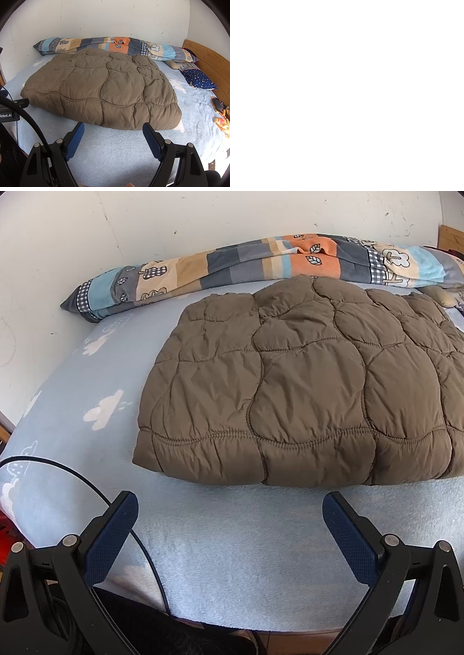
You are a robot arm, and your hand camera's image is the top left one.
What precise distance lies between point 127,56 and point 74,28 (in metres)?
1.235

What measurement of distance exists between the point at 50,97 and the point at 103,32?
1.200m

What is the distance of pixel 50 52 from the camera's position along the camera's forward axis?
0.695 metres

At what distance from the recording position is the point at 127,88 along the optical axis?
186 mm

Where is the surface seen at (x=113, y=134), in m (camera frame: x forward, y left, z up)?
(0.200, 0.001, -0.083)

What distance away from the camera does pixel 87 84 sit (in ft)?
0.602

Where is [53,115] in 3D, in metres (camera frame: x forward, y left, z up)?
(0.216, 0.179, -0.047)

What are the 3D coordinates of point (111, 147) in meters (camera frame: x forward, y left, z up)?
(0.177, 0.005, -0.107)

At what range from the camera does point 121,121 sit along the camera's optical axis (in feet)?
0.576

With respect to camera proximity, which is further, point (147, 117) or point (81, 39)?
point (81, 39)

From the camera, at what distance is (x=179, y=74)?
0.570 metres

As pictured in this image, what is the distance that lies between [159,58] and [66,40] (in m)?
0.940

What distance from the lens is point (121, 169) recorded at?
0.465 feet

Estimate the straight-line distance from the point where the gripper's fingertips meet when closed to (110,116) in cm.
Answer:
4.6

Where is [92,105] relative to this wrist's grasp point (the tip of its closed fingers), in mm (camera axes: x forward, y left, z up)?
(45, 43, 24)

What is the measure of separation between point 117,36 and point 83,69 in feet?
3.623

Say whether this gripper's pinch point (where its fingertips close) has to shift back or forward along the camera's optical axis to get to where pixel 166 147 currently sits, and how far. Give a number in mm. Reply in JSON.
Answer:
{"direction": "back", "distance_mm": 70}

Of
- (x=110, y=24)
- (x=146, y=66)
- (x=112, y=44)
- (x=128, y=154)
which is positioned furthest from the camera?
(x=110, y=24)

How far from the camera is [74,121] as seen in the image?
0.214 m

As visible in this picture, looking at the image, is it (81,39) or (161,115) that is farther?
(81,39)

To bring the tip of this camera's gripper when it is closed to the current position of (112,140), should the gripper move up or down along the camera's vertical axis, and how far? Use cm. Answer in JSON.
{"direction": "down", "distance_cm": 5.8}

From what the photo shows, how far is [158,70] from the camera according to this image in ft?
0.961

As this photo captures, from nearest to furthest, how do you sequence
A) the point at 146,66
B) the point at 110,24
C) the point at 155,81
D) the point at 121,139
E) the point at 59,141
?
the point at 59,141, the point at 121,139, the point at 155,81, the point at 146,66, the point at 110,24

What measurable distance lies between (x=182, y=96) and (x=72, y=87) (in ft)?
1.495

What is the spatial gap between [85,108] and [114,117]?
0.199 ft

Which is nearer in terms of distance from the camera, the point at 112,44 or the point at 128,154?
the point at 128,154

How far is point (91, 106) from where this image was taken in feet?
0.570
